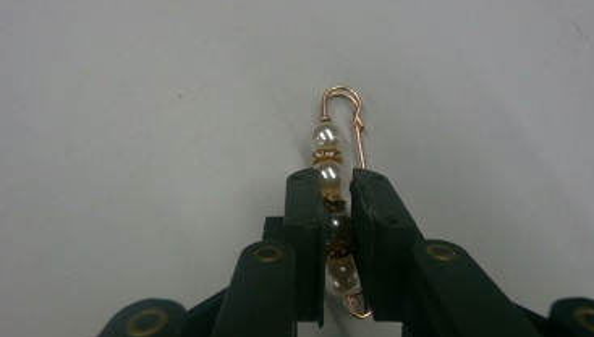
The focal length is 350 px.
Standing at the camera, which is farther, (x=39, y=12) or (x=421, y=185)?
(x=39, y=12)

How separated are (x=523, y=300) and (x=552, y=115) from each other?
0.219ft

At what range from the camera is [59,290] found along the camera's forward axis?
0.366ft

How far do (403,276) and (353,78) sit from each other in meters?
0.081

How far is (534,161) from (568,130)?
0.060ft

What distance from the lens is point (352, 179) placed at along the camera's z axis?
3.91 inches

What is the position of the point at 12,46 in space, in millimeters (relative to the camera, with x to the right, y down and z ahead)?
(-114, -49, 143)

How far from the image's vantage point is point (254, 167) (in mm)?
123

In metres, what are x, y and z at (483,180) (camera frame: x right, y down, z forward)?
(0.064, 0.004, 0.118)

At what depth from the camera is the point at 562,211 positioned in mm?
114

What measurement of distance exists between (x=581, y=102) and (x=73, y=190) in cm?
18.5

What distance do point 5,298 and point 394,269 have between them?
121mm

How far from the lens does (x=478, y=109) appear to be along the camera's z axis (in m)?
0.127

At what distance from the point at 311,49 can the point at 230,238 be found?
78mm

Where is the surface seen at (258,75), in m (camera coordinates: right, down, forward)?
(-0.015, -0.035, 0.135)

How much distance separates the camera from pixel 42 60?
0.141 metres

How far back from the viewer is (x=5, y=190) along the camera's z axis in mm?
123

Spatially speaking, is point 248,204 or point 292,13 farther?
point 292,13

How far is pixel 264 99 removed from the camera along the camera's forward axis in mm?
131

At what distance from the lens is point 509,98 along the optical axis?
0.420 ft

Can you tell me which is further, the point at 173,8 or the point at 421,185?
the point at 173,8
